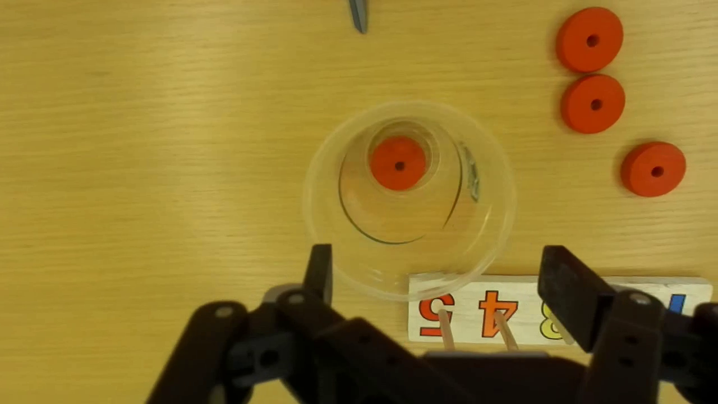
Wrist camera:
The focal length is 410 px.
1. Give me the width of the orange circle at x=386, y=157, please.
Around 3.5 centimetres
2. What is the depth value of the orange circle at x=386, y=157?
Around 25.4 centimetres
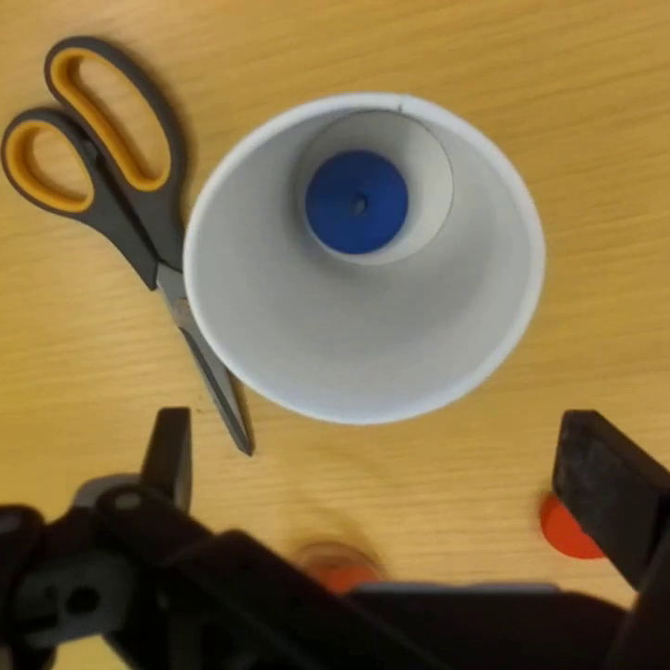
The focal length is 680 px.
3. Give me the width of the blue disc at x=341, y=207, please.
Around 4.0 centimetres
4. What is the depth value of the cup at x=361, y=327?
Around 22.4 centimetres
